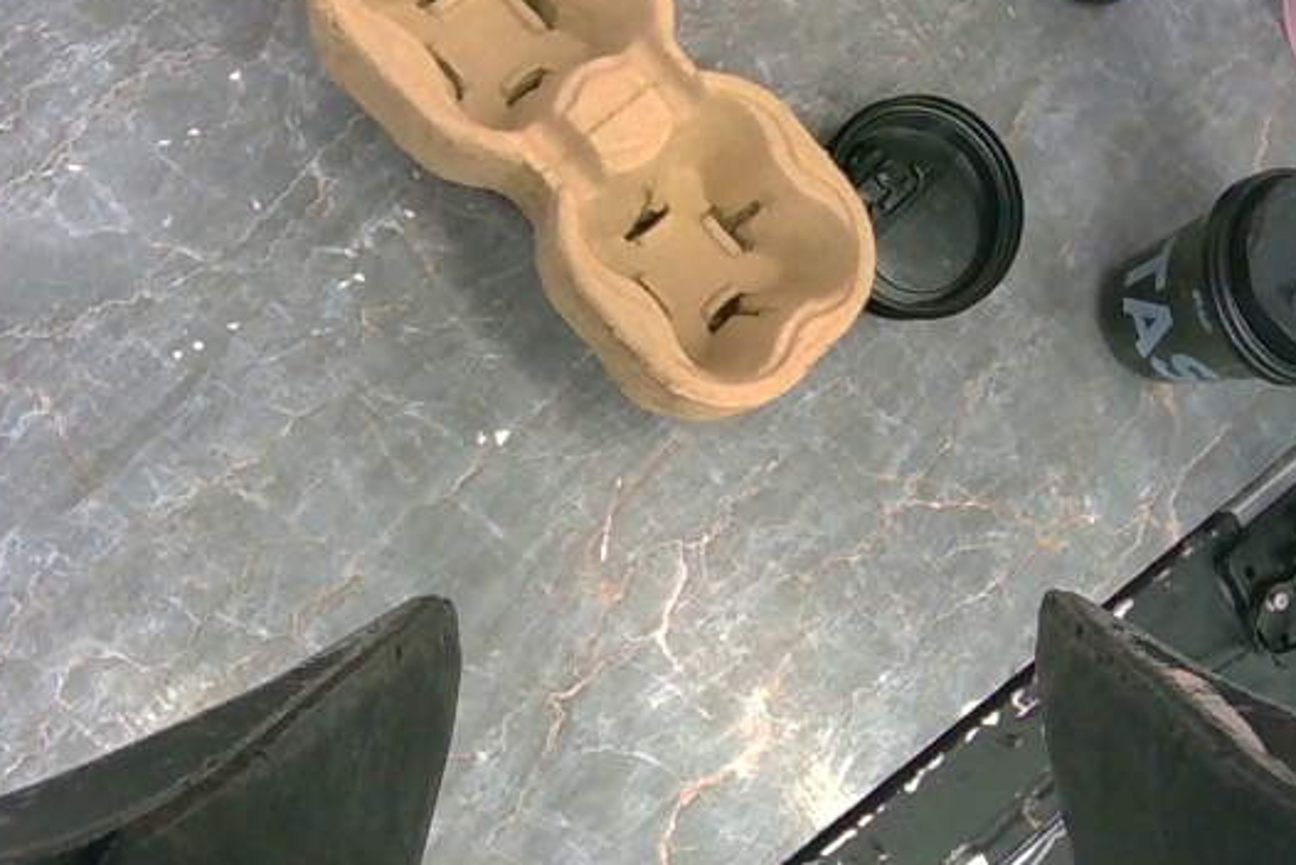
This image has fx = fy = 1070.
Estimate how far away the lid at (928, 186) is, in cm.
44.3
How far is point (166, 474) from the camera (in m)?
0.371
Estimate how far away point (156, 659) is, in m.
0.366
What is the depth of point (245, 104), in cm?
38.8
